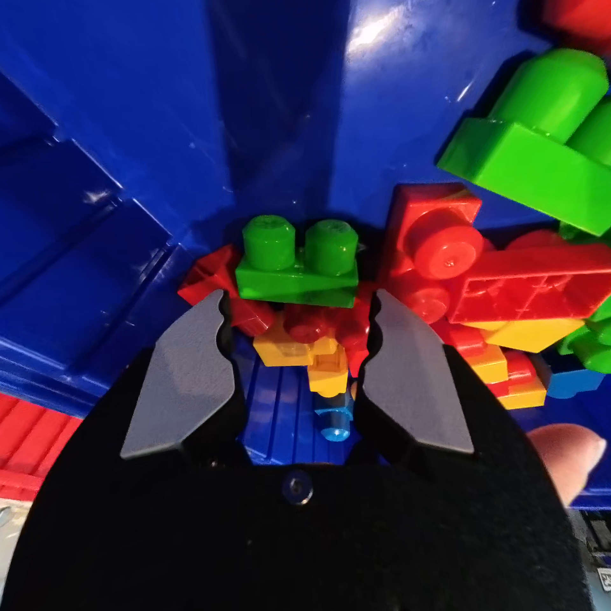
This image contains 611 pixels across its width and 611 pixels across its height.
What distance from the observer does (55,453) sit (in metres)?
0.34

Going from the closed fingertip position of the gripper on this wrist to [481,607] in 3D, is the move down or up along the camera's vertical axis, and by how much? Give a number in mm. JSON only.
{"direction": "down", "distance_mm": 52}

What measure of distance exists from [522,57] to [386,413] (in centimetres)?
13.1

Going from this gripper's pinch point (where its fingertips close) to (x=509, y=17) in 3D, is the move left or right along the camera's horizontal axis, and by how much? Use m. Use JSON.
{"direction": "right", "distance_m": 0.070}

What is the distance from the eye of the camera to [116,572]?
0.131ft

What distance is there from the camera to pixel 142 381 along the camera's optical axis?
0.08 m

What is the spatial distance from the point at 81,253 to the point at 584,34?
0.625 feet

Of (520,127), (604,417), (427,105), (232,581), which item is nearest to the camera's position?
(232,581)

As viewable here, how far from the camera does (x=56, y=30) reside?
0.309 feet

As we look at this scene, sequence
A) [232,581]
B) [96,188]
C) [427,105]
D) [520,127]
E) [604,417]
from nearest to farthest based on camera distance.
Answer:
[232,581] → [520,127] → [427,105] → [96,188] → [604,417]

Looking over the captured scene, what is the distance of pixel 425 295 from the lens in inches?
5.02

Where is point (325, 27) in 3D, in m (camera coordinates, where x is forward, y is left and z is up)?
(0.089, -0.007, 0.097)

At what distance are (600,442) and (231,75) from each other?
0.627 ft

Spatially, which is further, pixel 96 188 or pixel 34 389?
pixel 96 188

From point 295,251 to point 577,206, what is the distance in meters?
0.12

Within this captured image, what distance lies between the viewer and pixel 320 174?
124 millimetres

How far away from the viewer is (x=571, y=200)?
0.09 m

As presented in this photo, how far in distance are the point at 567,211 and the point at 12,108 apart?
222mm

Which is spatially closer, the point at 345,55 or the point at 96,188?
the point at 345,55

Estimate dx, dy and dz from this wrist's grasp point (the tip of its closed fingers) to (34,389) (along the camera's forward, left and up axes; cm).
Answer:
(-5.1, 9.7, -3.9)

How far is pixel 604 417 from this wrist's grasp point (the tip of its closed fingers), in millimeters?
258

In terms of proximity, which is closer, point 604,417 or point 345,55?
point 345,55

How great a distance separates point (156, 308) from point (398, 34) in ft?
0.50

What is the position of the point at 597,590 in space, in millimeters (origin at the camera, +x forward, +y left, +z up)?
(4085, -4653, -4541)

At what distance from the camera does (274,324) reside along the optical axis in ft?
0.60

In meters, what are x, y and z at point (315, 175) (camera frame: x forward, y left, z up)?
(0.124, -0.005, 0.063)

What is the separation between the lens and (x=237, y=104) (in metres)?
0.11
